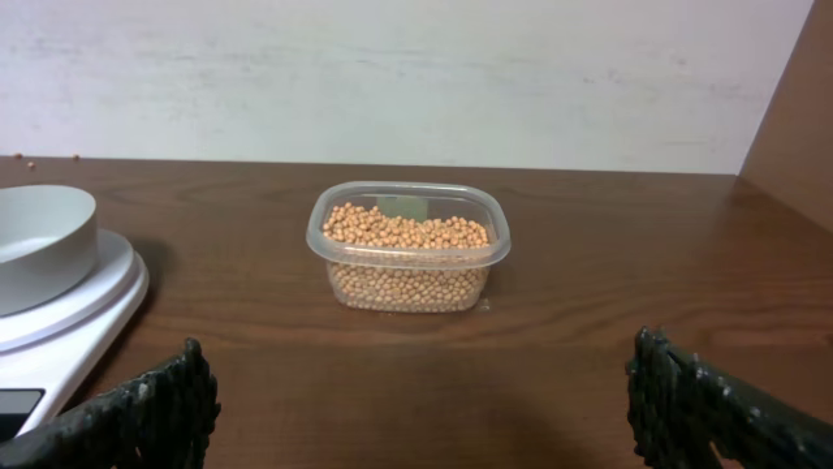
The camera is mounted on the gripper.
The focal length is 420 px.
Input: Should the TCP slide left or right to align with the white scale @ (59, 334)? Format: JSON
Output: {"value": "left"}
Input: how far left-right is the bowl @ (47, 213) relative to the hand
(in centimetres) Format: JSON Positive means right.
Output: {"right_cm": -29.2}
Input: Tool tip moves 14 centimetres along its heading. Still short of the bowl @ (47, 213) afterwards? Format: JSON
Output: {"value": true}
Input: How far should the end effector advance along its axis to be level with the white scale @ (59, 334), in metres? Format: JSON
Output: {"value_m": 0.154}
